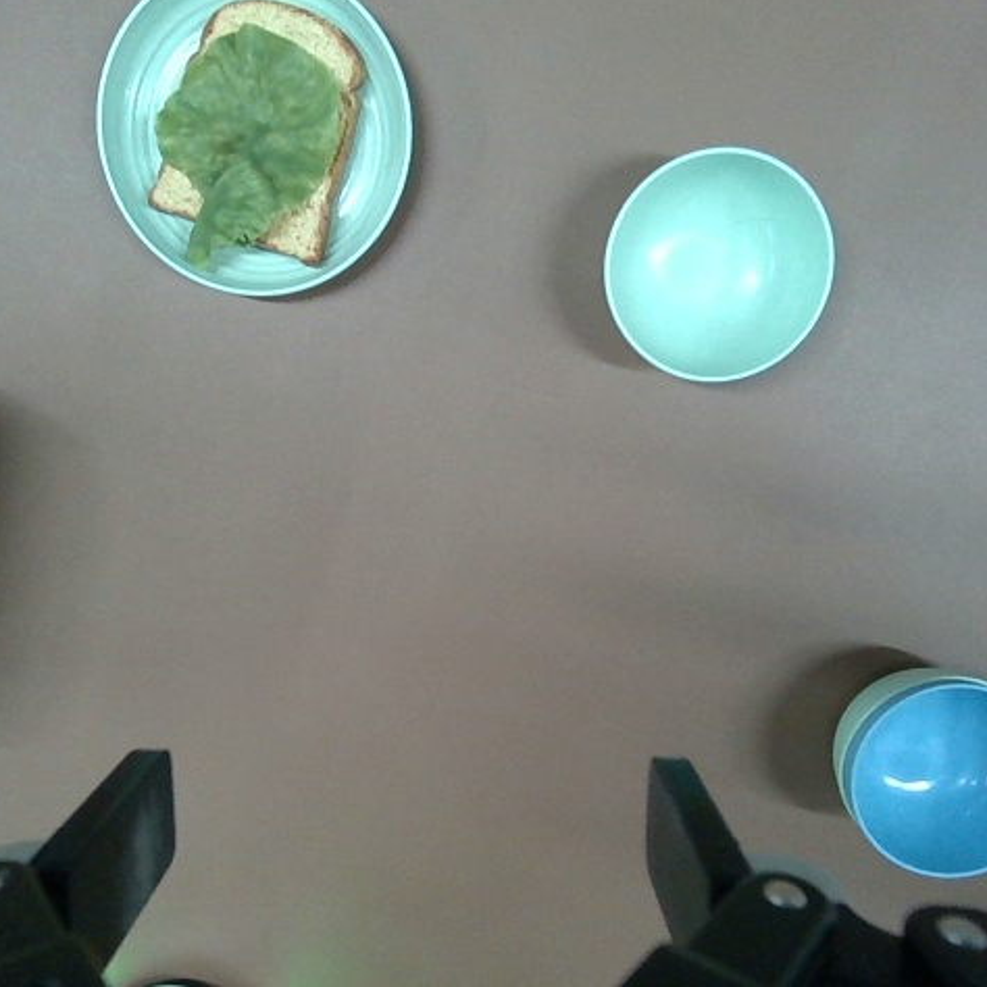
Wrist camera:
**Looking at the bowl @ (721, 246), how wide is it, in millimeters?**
135mm

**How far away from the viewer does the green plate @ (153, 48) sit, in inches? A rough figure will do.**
20in

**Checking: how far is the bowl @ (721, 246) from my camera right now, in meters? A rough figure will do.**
0.52m

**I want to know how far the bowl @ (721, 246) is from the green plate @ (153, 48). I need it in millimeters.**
382mm

